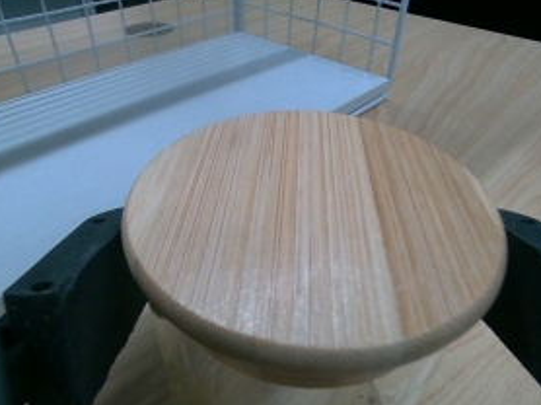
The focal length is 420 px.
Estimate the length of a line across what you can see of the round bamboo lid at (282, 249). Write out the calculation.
Physical size ≈ 5.2 cm
Edge pixels: (125, 249), (504, 249)
Size in the image = 504 - 125 = 379 px
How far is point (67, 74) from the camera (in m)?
0.335
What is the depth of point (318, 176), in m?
0.071
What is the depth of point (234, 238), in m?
0.067
